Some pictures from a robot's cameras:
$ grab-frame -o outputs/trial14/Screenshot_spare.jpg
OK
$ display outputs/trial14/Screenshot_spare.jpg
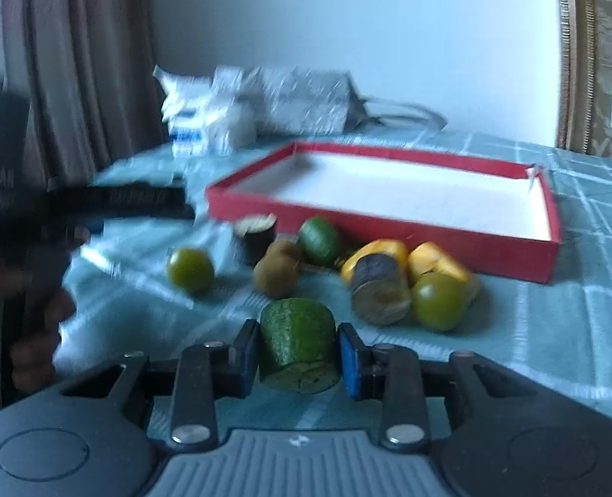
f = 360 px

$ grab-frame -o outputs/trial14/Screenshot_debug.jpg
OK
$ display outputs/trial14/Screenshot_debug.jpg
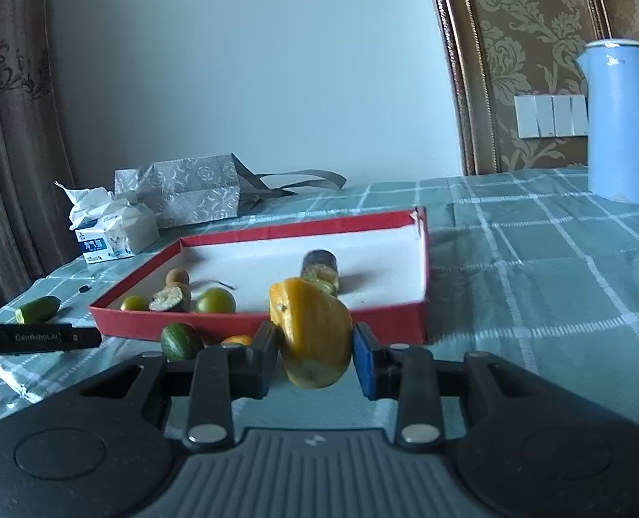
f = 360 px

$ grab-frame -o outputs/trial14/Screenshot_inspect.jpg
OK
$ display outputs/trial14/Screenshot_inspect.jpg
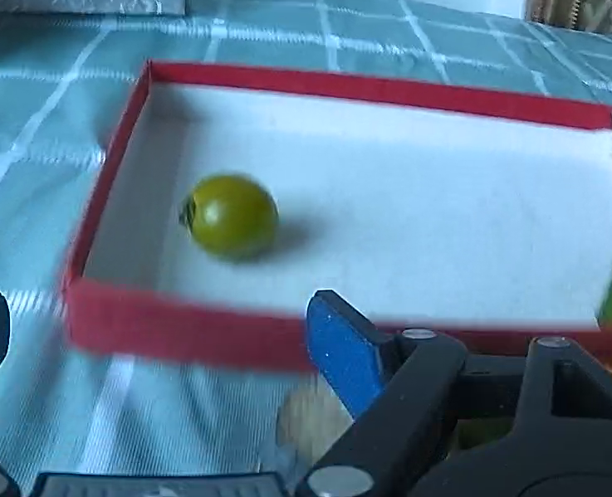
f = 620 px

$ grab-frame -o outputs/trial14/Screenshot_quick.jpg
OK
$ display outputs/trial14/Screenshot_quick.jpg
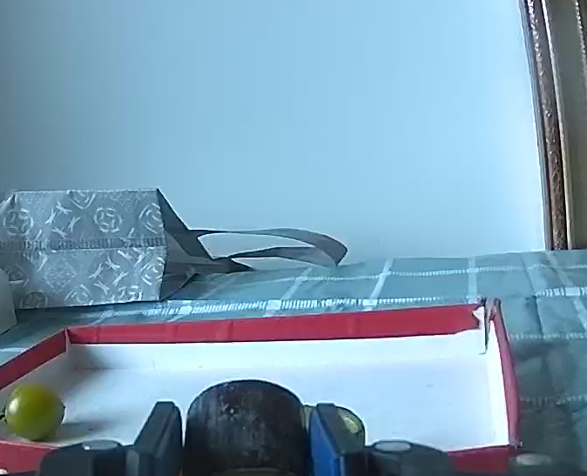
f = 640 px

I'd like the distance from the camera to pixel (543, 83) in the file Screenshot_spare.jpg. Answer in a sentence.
That's 63.1 centimeters.

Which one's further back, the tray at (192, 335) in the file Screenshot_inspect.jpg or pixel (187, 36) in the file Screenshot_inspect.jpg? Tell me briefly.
Pixel (187, 36) in the file Screenshot_inspect.jpg.

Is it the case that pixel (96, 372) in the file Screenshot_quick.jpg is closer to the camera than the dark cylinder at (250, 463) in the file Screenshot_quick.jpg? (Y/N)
N

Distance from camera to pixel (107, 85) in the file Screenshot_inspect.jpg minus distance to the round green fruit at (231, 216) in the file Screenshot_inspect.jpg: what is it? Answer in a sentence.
Pixel (107, 85) in the file Screenshot_inspect.jpg is 13.1 centimeters farther back.

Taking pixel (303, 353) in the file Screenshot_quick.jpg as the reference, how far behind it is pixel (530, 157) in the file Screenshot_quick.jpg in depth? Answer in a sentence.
The gap is 38.4 centimeters.

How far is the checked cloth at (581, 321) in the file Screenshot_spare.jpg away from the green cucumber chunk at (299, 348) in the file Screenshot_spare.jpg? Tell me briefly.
About 19.9 centimeters, straight-line.

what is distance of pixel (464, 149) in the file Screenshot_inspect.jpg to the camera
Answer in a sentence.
I'd say 35.6 centimeters.

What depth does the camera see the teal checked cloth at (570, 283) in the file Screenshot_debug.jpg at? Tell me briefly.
Close to 25.1 centimeters.

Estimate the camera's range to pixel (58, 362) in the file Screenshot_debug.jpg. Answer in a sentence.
The depth is 27.9 centimeters.

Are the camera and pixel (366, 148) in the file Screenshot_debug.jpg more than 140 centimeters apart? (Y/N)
N

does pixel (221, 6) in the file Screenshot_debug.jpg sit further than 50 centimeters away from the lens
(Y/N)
Y

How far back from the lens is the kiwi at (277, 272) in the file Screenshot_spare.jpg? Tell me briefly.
Roughly 23.6 centimeters from the viewpoint.

